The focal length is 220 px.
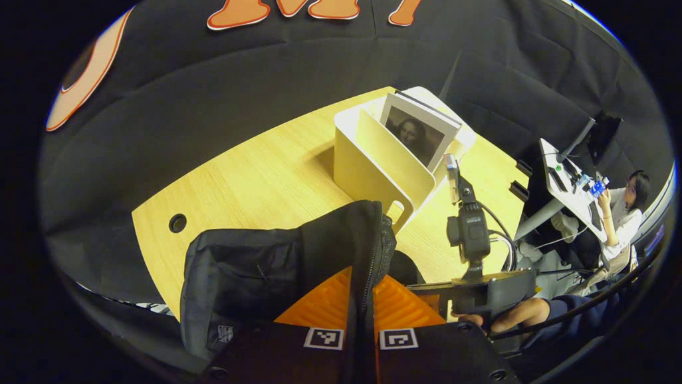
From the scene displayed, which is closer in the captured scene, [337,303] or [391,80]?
[337,303]

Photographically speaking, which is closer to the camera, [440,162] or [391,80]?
[440,162]

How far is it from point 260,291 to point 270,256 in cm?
7.5

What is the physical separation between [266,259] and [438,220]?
1.299 feet

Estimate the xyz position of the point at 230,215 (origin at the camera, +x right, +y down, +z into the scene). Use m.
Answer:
(-0.253, 0.061, 0.440)

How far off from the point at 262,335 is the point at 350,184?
415 mm

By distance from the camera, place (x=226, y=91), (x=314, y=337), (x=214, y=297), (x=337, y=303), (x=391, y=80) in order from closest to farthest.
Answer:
1. (x=314, y=337)
2. (x=337, y=303)
3. (x=214, y=297)
4. (x=226, y=91)
5. (x=391, y=80)

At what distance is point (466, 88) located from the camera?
2.901 ft

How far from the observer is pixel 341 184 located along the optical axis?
0.50 m

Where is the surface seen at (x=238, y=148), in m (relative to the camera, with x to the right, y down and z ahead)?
(-0.302, -0.144, 0.563)

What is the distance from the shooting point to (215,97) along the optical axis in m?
0.37

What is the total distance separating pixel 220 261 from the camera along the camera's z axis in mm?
322

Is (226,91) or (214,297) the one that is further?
(226,91)

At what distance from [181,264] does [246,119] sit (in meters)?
0.44

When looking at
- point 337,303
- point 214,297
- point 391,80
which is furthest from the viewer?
point 391,80

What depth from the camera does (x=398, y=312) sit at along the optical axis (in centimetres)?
8.6

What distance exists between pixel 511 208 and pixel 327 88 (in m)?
0.73

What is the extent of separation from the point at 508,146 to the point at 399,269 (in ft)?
3.67

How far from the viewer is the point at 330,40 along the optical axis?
1.376ft

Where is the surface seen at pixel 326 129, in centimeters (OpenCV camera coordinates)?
(-4.7, -22.2, 64.0)

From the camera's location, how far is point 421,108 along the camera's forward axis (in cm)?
34.9

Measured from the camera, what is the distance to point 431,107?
1.161 ft

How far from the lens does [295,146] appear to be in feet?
1.92
